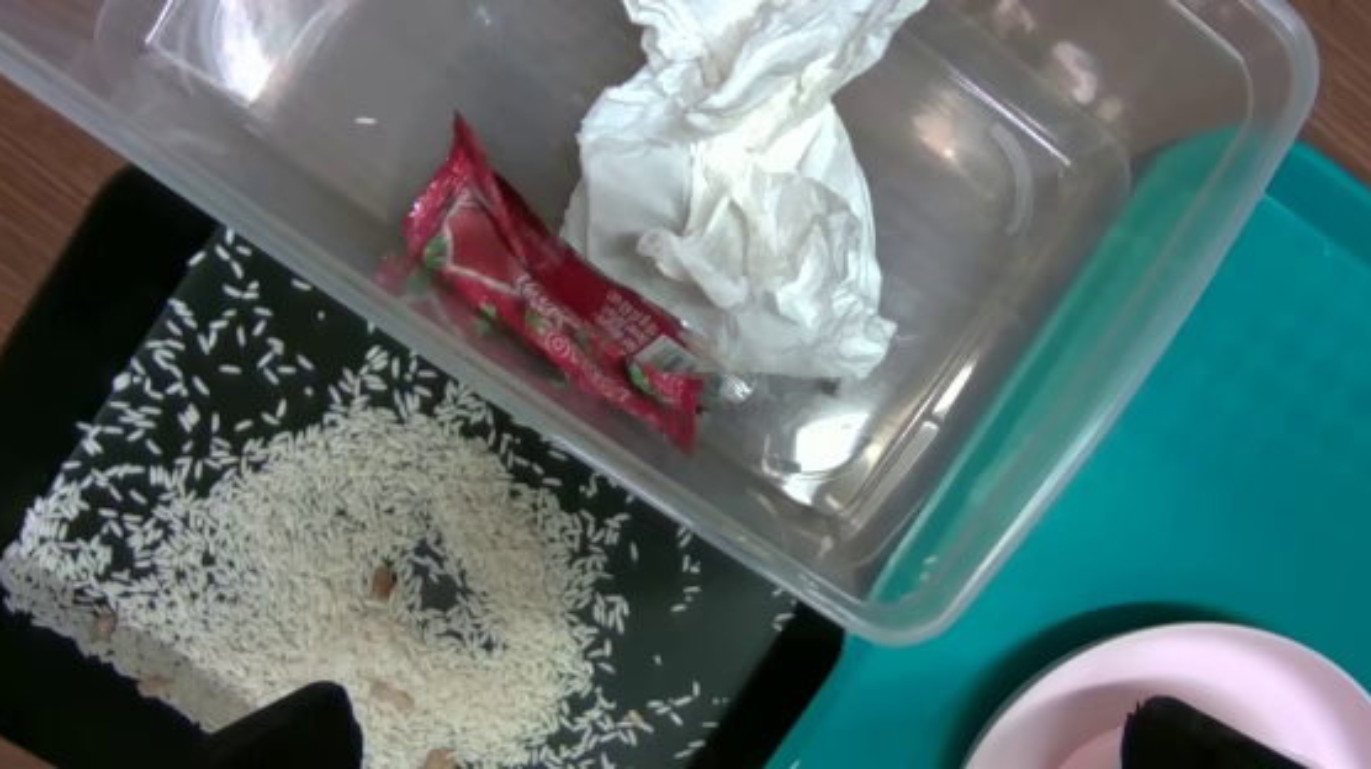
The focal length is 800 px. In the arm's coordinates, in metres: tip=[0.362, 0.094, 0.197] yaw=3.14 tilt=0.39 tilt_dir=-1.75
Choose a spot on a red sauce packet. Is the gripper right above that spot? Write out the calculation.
Red sauce packet: at (546, 282)
Going straight down, the gripper lands at: (711, 551)
Gap right in the picture ≈ -0.051 m
Gap up in the picture ≈ 0.073 m
Picture right, in the arm's axes = (cos(yaw), sin(yaw)) = (cos(3.14), sin(3.14)) = (-1.000, 0.002)
Picture up, in the arm's axes = (-sin(yaw), cos(yaw)) = (-0.002, -1.000)
Move = gap right * picture right + gap up * picture up = -0.051 * (-1.000, 0.002) + 0.073 * (-0.002, -1.000) = (0.051, -0.073) m
New position = tip + move = (0.362, 0.094) + (0.051, -0.073) = (0.413, 0.021) m
Length of the move = sqrt(0.051^2 + (-0.073)^2) = 0.089 m
Lined up (within 0.02 m)? 0.089 >= 0.02, so no
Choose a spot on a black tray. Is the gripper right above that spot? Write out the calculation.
Black tray: at (77, 321)
Going straight down, the gripper lands at: (711, 551)
Gap right in the picture ≈ -0.202 m
Gap up in the picture ≈ 0.060 m
Picture right, in the arm's axes = (cos(yaw), sin(yaw)) = (cos(3.14), sin(3.14)) = (-1.000, 0.002)
Picture up, in the arm's axes = (-sin(yaw), cos(yaw)) = (-0.002, -1.000)
Move = gap right * picture right + gap up * picture up = -0.202 * (-1.000, 0.002) + 0.060 * (-0.002, -1.000) = (0.202, -0.060) m
New position = tip + move = (0.362, 0.094) + (0.202, -0.060) = (0.564, 0.034) m
Length of the move = sqrt(0.202^2 + (-0.060)^2) = 0.211 m
Lined up (within 0.02 m)? 0.211 >= 0.02, so no
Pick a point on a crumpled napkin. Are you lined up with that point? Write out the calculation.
Crumpled napkin: at (731, 210)
Going straight down, the gripper lands at: (711, 551)
Gap right in the picture ≈ 0.007 m
Gap up in the picture ≈ 0.096 m
Picture right, in the arm's axes = (cos(yaw), sin(yaw)) = (cos(3.14), sin(3.14)) = (-1.000, 0.002)
Picture up, in the arm's axes = (-sin(yaw), cos(yaw)) = (-0.002, -1.000)
Move = gap right * picture right + gap up * picture up = 0.007 * (-1.000, 0.002) + 0.096 * (-0.002, -1.000) = (-0.007, -0.096) m
New position = tip + move = (0.362, 0.094) + (-0.007, -0.096) = (0.355, -0.002) m
Length of the move = sqrt((-0.007)^2 + (-0.096)^2) = 0.096 m
Lined up (within 0.02 m)? 0.096 >= 0.02, so no
